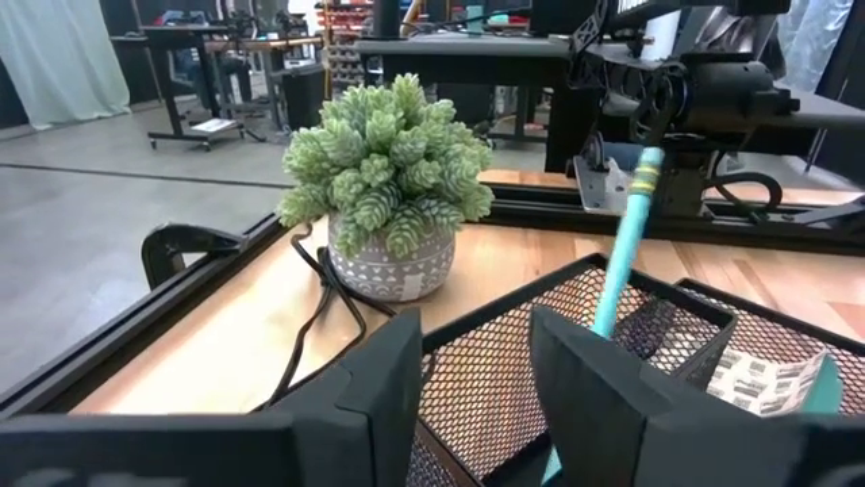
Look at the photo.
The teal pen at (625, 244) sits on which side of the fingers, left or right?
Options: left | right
right
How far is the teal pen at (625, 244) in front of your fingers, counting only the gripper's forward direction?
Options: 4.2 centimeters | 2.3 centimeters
4.2 centimeters
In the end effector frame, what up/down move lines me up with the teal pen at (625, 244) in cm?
0.7 centimeters up
